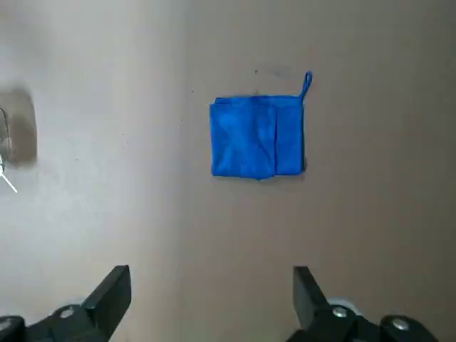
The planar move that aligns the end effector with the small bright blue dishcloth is 59 millimetres to the right and 88 millimetres up.
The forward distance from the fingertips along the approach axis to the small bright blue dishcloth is 362 millimetres.
